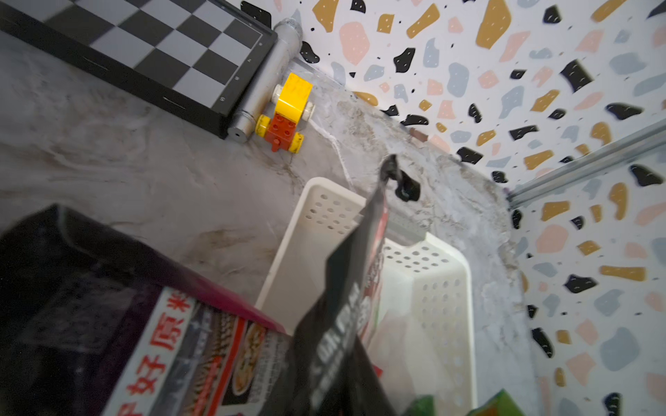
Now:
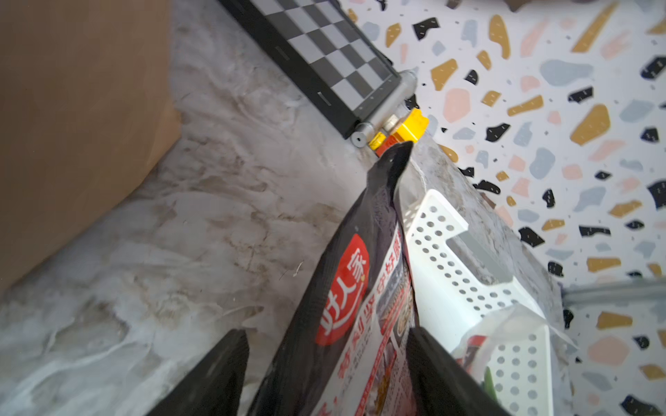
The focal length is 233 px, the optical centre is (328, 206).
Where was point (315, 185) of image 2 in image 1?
[193, 214]
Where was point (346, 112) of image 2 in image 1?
[205, 111]
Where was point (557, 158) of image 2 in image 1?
[470, 69]
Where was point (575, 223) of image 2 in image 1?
[505, 130]
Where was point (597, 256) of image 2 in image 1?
[531, 154]
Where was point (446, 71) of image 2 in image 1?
[329, 6]
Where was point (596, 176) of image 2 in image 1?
[511, 76]
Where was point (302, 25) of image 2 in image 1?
[109, 15]
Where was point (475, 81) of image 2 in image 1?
[362, 8]
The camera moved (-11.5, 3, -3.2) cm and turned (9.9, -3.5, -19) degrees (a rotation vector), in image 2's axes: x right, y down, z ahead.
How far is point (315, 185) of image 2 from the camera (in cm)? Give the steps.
In image 1: (193, 214)
Lens distortion: small
With the camera's turn undone = (193, 214) rotated by (-9.9, 3.5, 19) degrees = (209, 212)
Disparity in x = 209 - 315 = -106 px
Pixels from centre = 209 - 328 = -119 px
Depth = (focal length * move right - pixels from centre * move ahead) / disparity = (233 * (-11.5) - (-119) * (-3.2)) / (-106) = (-2679.5 - 380.8) / (-106) = -3060.3 / (-106) = 28.9 cm
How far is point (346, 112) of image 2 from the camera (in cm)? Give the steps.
In image 1: (205, 111)
Lens distortion: small
With the camera's turn undone = (205, 111) rotated by (-9.9, 3.5, 19) degrees = (257, 127)
Disparity in x = 257 - 346 = -89 px
Pixels from centre = 257 - 328 = -71 px
Depth = (focal length * move right - pixels from centre * move ahead) / disparity = (233 * (-11.5) - (-71) * (-3.2)) / (-89) = (-2679.5 - 227.2) / (-89) = -2906.7 / (-89) = 32.7 cm
